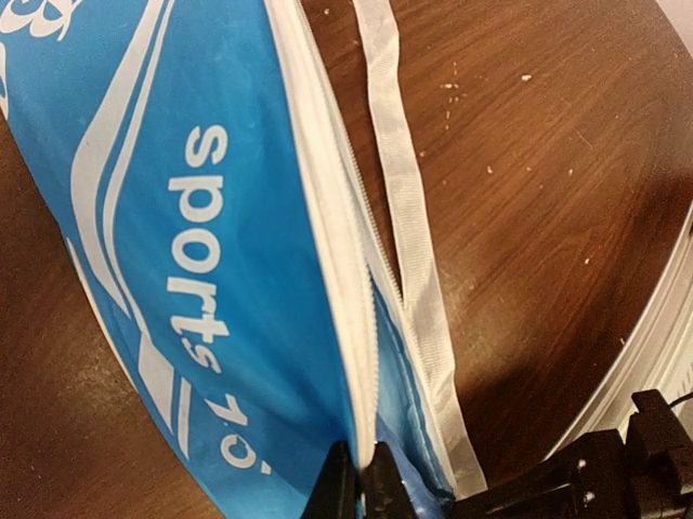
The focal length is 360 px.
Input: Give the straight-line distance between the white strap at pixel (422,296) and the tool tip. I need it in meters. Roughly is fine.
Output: I estimate 0.09 m.
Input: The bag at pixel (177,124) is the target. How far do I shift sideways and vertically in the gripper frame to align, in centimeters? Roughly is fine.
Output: Shift 7 cm left and 9 cm up.
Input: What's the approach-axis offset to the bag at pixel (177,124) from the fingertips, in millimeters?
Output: 64 mm.
